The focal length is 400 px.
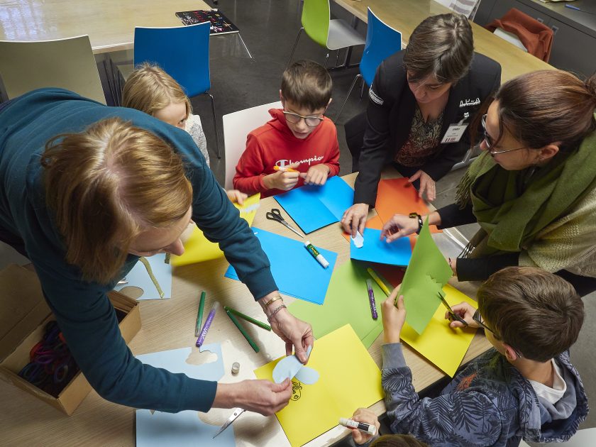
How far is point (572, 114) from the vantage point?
104 centimetres

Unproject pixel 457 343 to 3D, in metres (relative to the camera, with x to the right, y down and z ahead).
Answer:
(0.48, 0.36, 1.21)

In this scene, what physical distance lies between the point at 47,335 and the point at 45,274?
33cm

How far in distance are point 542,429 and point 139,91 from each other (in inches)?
67.4

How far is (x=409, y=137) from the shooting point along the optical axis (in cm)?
181

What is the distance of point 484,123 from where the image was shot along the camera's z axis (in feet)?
4.08

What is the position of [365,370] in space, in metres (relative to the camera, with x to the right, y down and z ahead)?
(0.19, 0.41, 1.11)

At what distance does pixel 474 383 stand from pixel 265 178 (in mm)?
1035

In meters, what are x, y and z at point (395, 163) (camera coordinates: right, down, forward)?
(0.48, -0.30, 1.96)

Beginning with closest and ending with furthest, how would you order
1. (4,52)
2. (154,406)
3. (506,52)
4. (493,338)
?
(154,406)
(493,338)
(4,52)
(506,52)

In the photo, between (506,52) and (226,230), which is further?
(506,52)

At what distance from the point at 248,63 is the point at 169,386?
12.8 feet

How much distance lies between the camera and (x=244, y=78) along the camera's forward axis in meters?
3.97

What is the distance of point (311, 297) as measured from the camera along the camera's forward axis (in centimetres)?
126

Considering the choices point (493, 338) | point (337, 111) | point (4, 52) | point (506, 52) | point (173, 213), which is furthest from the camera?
point (337, 111)

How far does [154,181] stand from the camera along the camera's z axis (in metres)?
0.69

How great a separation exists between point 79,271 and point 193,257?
0.58 m

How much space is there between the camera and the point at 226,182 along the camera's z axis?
1.84 m

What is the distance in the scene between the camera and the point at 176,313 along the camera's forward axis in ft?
3.81

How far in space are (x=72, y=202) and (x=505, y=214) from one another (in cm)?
126

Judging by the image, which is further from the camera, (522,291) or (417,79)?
(417,79)

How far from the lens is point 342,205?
160 centimetres

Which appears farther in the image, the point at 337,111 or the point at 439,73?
the point at 337,111
